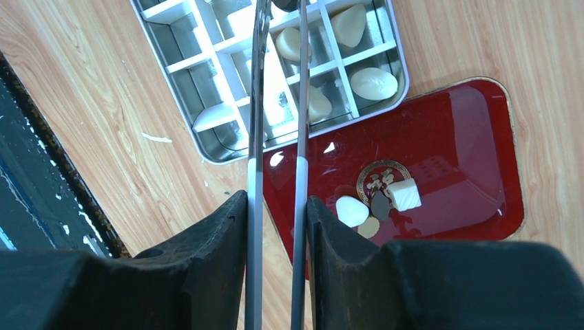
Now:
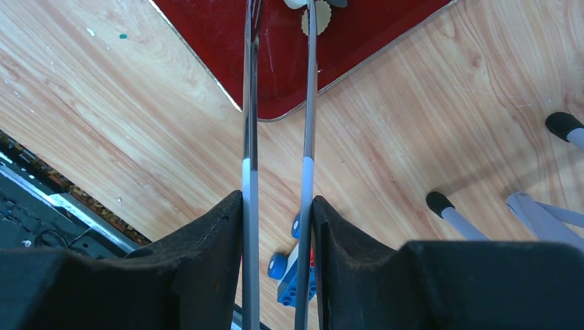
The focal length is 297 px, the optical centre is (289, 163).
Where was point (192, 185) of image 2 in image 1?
hidden
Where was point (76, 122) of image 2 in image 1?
[165, 231]
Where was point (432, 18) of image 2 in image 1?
hidden
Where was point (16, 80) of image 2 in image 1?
[138, 194]
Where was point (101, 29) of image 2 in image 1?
[214, 184]
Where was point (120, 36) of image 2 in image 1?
[225, 192]
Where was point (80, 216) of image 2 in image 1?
hidden
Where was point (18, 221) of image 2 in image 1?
hidden
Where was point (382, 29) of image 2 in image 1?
hidden
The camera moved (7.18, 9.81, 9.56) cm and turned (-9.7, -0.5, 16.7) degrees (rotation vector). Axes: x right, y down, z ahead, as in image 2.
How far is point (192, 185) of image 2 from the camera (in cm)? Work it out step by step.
Match in image 1: hidden, so can't triangulate
Depth by eye ≈ 30.1 cm
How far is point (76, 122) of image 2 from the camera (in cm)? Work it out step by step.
Match in image 1: (165, 231)
Lens distortion: small
Without the rotation = (165, 231) rotated by (9.7, 0.5, -16.7) degrees = (189, 211)
Shift in x = 189 − 76 = 113 px
Pixels from centre = 189 − 289 = -100 px
Depth = (focal length × move right − pixels from centre × move ahead) ÷ shift = (297 × 7.18 − (-100) × 9.56) ÷ 113 = (2132.46 − (-956)) ÷ 113 = 3088.46 ÷ 113 = 27.3 cm
